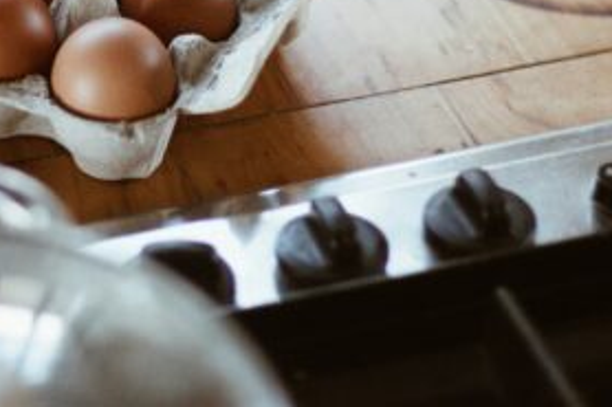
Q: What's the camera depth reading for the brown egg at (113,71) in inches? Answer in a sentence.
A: The range from the camera to the brown egg at (113,71) is 32.6 in.
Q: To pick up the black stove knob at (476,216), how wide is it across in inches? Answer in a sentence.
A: In reality, the black stove knob at (476,216) is 1.5 in wide.
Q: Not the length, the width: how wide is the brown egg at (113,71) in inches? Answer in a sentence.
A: For the brown egg at (113,71), the width is 1.8 in.
